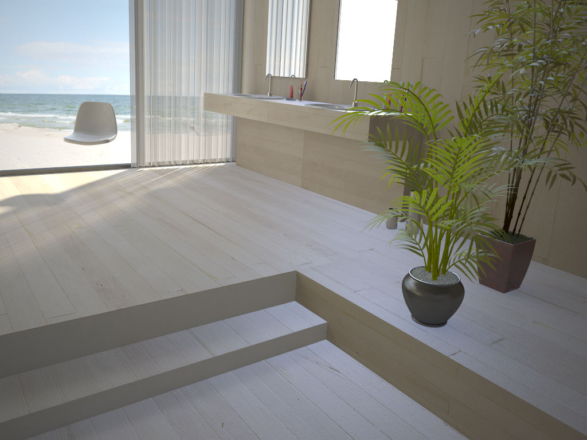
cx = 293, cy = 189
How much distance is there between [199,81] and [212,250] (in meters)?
2.76

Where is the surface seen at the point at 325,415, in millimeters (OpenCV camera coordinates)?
(124, 866, 1943)

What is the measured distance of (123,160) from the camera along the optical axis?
14867mm

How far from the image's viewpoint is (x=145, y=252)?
2795mm

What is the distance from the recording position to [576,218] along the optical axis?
280 cm

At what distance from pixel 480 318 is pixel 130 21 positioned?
400cm

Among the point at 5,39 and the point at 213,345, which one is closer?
the point at 213,345

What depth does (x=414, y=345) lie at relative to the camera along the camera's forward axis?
6.68 ft

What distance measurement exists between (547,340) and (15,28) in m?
14.4

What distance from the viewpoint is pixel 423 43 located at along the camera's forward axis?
354 cm

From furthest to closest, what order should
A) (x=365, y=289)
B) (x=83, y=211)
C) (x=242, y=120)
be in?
(x=242, y=120) → (x=83, y=211) → (x=365, y=289)

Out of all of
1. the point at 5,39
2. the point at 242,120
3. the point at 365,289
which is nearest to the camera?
the point at 365,289

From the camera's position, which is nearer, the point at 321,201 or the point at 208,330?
the point at 208,330

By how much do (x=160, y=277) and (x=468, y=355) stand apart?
56.8 inches

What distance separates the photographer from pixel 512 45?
2.24 m

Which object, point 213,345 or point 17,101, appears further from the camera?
point 17,101

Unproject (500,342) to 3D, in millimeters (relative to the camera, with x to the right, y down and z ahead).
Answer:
(832, 614, 2038)

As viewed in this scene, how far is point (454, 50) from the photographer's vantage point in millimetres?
3345

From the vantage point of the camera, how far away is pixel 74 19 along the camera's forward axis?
44.5ft

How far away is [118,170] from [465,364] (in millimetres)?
3955

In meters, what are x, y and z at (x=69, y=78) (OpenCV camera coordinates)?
(-6.11, -3.02, 13.82)

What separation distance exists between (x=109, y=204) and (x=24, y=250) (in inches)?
39.9

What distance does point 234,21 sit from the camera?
527 cm
